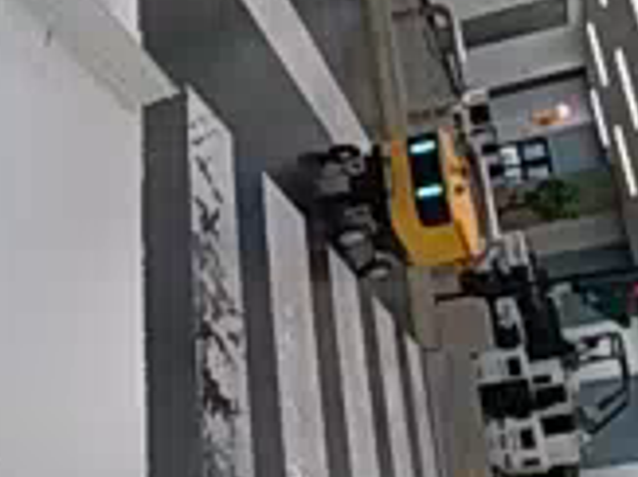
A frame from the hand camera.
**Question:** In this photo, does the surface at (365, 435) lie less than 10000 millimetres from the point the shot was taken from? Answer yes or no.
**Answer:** Yes.

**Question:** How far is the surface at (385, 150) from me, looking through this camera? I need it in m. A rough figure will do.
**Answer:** The depth is 4.73 metres.

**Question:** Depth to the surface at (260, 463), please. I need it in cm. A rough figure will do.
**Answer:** Looks like 294 centimetres.

